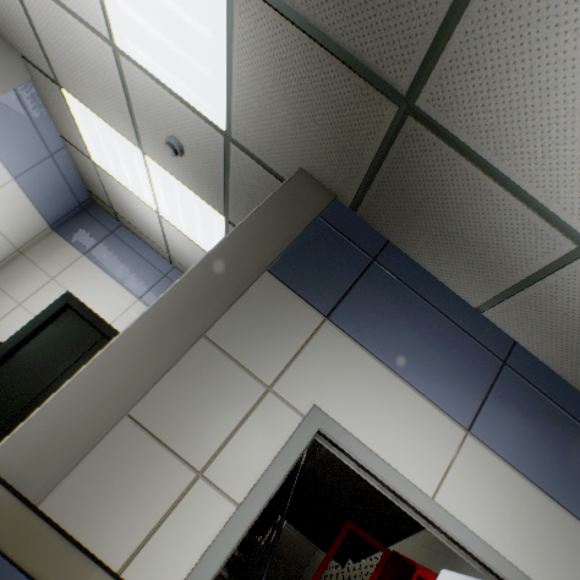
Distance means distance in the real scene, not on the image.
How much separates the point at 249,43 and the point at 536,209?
64.0 inches

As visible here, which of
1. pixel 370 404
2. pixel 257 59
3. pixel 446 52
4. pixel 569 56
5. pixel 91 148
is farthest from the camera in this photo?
pixel 91 148

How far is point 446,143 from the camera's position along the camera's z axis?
175cm

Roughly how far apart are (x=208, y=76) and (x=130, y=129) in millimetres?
1480

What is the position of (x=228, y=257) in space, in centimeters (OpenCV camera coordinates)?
(-32, -17, 219)

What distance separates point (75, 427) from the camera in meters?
1.75

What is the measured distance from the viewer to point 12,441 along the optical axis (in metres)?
1.70

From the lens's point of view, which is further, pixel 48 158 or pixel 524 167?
pixel 48 158

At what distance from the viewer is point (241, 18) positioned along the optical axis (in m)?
2.04

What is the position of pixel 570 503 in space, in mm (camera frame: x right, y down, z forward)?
(1550, 1178, 1944)

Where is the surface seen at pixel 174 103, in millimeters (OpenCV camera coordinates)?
(-790, -1290, 2940)

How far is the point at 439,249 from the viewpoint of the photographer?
2198mm

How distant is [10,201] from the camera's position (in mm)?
5011

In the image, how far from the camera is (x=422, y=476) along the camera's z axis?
1.89 meters

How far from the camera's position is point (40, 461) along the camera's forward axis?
66.0 inches

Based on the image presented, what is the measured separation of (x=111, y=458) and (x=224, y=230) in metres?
2.55

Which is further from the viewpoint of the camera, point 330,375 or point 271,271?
point 271,271

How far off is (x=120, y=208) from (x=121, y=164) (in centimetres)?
127

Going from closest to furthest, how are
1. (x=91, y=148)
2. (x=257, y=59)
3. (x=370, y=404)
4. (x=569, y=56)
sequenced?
(x=569, y=56)
(x=370, y=404)
(x=257, y=59)
(x=91, y=148)

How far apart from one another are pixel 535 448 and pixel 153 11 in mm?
3287

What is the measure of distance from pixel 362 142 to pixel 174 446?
1747mm

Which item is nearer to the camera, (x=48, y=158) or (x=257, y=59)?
(x=257, y=59)

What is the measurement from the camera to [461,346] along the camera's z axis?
87.5 inches
